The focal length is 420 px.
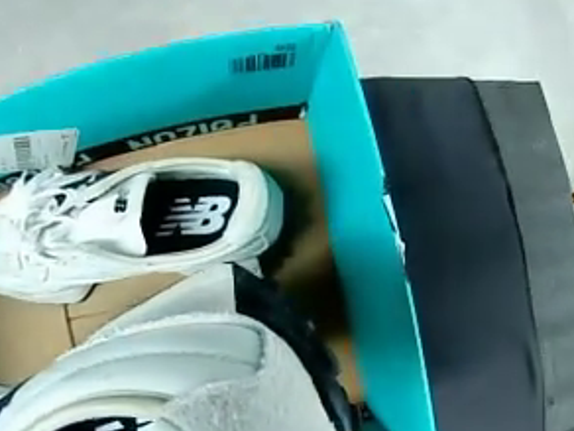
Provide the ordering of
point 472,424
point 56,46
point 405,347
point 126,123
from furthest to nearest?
point 56,46 → point 472,424 → point 126,123 → point 405,347

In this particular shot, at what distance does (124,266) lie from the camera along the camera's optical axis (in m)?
0.252

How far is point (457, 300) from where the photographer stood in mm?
367

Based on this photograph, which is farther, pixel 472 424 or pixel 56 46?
pixel 56 46

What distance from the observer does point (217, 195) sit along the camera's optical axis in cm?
31.8

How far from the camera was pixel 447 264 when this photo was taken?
0.372 m

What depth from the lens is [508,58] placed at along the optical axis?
52.69 inches

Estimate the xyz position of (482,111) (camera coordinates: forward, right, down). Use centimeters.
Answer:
(40.8, 20.9, -12.2)

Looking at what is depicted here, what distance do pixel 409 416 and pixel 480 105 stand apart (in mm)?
338

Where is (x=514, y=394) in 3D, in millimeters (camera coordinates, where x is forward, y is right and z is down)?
(352, 236, 180)

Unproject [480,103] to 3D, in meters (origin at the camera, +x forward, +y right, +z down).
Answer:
(0.409, 0.207, -0.131)

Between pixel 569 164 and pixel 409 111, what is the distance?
50.48 inches

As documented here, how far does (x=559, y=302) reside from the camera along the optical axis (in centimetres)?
37.6

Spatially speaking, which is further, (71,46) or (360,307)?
(71,46)

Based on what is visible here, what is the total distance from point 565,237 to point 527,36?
1409 mm

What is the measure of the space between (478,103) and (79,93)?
0.383 meters

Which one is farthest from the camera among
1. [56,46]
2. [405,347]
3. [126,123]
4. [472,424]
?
[56,46]

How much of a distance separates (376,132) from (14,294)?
0.361 m

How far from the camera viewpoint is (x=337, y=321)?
1.141 feet

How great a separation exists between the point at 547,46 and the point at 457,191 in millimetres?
1510

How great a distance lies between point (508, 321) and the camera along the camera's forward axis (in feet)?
1.202

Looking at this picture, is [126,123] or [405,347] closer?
[405,347]

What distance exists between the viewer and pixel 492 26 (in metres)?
1.360
